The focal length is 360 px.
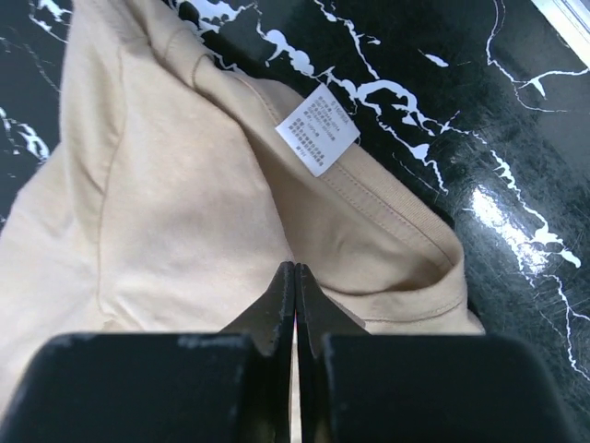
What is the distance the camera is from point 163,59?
0.16m

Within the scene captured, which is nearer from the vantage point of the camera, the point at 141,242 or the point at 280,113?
the point at 280,113

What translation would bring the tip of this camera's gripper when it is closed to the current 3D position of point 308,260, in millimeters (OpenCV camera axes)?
(7, 0, 54)

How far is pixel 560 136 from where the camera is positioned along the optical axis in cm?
15.1

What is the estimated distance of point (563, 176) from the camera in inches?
6.18

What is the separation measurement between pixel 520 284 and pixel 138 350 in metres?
0.20

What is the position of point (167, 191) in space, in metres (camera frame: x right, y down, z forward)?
(-0.070, -0.018, 0.193)

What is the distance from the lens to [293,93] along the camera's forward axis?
0.17m

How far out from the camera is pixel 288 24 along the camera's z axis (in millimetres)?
167

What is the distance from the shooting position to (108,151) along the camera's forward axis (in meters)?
0.20

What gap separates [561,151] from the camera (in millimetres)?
153

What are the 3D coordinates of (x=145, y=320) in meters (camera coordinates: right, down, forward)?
(-0.107, 0.066, 0.249)

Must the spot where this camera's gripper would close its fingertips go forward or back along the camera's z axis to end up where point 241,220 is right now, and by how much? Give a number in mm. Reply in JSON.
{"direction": "forward", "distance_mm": 33}

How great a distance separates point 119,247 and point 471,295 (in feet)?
0.69

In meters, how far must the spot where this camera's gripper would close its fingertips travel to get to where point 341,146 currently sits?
0.06

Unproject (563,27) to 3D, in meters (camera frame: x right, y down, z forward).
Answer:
(0.102, -0.076, 0.138)

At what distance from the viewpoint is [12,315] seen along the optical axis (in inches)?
12.91

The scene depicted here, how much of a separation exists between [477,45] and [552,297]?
126 millimetres

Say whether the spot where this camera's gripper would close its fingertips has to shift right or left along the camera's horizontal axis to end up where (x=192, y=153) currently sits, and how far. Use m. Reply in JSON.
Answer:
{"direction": "left", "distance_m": 0.051}

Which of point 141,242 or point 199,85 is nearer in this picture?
point 199,85

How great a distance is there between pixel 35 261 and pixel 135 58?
207mm

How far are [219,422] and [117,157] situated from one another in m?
0.21

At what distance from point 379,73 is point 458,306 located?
0.12 meters

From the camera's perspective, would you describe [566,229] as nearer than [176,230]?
Yes

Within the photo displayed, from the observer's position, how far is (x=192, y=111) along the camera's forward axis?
0.548ft
